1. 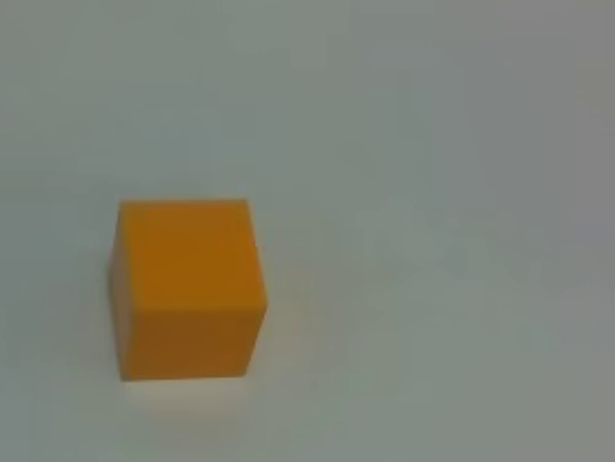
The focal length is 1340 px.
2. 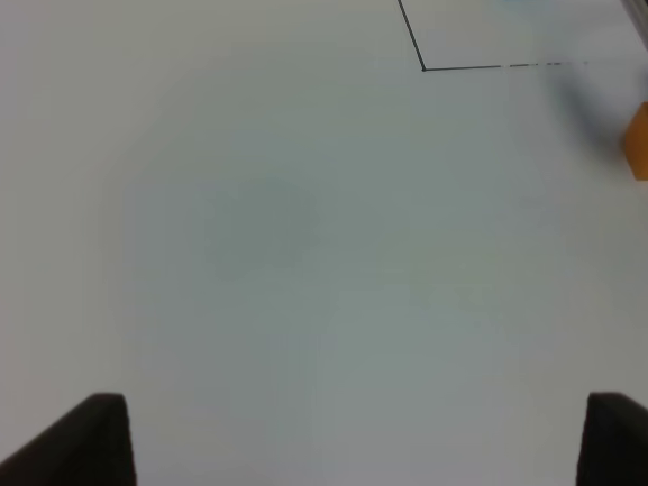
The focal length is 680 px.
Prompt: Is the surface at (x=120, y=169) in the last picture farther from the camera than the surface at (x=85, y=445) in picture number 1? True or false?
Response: True.

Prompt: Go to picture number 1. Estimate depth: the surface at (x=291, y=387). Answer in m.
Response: 0.395m.

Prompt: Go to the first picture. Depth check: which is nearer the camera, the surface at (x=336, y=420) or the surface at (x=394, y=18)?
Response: The surface at (x=336, y=420).

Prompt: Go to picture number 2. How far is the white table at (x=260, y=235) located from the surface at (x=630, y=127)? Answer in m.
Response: 0.268m.

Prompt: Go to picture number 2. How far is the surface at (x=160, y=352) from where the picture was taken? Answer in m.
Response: 0.357m.

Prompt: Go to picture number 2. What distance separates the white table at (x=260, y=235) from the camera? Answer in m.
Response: 0.408m.

